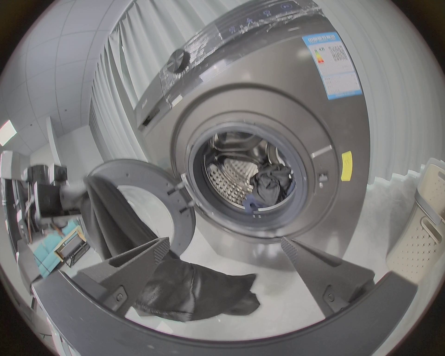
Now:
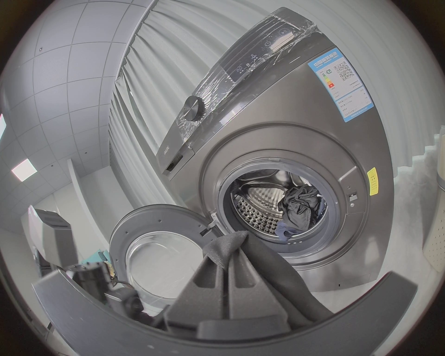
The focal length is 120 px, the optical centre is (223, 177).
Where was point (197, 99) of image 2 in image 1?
[184, 53]
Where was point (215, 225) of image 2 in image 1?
[184, 187]
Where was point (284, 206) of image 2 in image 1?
[256, 180]
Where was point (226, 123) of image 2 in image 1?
[208, 79]
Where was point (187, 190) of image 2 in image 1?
[160, 148]
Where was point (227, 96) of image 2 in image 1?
[213, 53]
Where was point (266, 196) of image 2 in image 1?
[241, 171]
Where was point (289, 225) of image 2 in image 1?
[257, 199]
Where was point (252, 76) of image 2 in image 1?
[243, 37]
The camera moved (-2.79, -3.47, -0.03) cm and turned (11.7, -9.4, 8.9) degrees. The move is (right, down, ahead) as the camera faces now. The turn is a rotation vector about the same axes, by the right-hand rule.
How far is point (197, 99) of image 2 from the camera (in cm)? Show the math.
Same point in image 1: (184, 53)
Lens distortion: too large to triangulate
Depth ≈ 23.2 cm
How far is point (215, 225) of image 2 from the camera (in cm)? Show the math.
Same point in image 1: (184, 187)
Lens distortion: small
With the camera's turn undone = (184, 187) rotated by (-11.7, 9.4, -8.9) degrees = (208, 216)
Parallax in y = 216 - 225 = -9 px, too small to triangulate
Depth ≈ 41.6 cm
